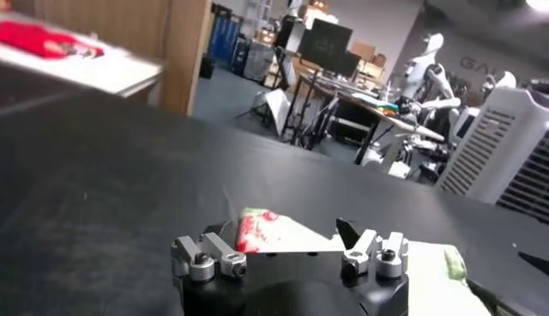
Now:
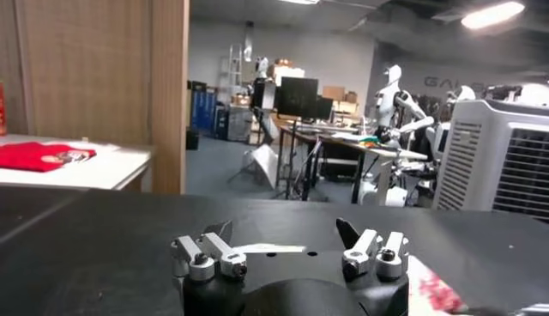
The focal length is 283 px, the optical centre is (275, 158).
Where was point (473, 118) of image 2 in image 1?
[508, 108]
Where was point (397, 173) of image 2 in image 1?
[407, 148]
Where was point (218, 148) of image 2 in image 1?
[231, 82]
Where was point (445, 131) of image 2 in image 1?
[471, 117]
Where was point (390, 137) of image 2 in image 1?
[410, 111]
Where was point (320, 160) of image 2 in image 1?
[332, 117]
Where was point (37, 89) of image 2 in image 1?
out of view
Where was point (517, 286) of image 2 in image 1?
[515, 285]
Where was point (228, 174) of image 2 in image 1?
[236, 111]
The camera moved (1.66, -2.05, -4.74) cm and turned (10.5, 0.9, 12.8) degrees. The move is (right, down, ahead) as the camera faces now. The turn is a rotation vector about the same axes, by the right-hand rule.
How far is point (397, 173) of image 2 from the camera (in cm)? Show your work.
Same point in image 1: (407, 148)
Lens distortion: small
Without the rotation = (407, 148) rotated by (-10.5, -0.9, -12.8) degrees = (402, 171)
Disparity in x = 402 − 397 = 5 px, too small to triangulate
Estimated depth ≈ 221.3 cm
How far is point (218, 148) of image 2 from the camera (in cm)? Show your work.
Same point in image 1: (231, 82)
Lens distortion: small
Without the rotation = (231, 82) rotated by (-10.5, -0.9, -12.8) degrees = (218, 147)
Disparity in y = 147 − 148 = -1 px, too small to triangulate
Estimated depth ≈ 570.9 cm
